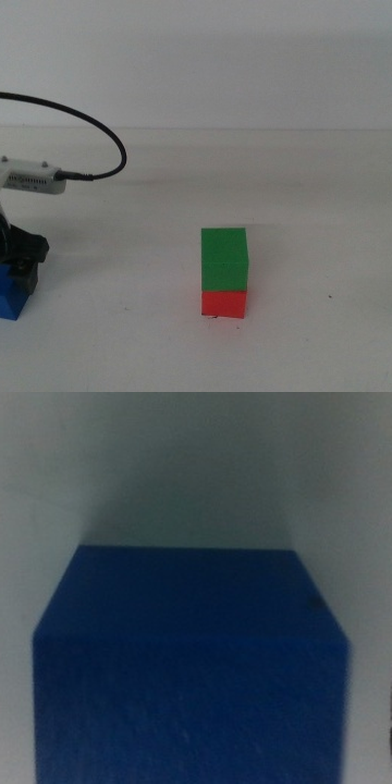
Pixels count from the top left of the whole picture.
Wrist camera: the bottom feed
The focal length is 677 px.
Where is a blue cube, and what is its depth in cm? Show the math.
Pixel: (192, 666)
Endpoints: (33, 671), (347, 671)
Apparent span = 347 − 33 = 314 px
Physical span ≈ 5.1 cm
Distance from the camera = focal length × physical span / apparent span = 677 × 5.1 / 314 = 11.0 cm
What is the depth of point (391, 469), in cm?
15.2
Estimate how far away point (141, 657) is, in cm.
10.8
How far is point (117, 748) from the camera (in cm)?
11.1
